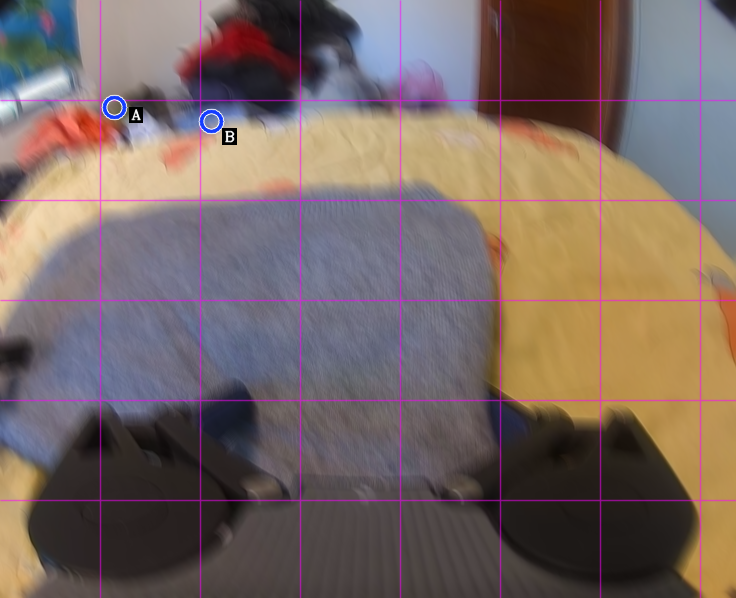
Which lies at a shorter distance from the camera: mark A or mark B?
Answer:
mark B
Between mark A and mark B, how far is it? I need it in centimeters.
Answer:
Looks like 211.7 cm.
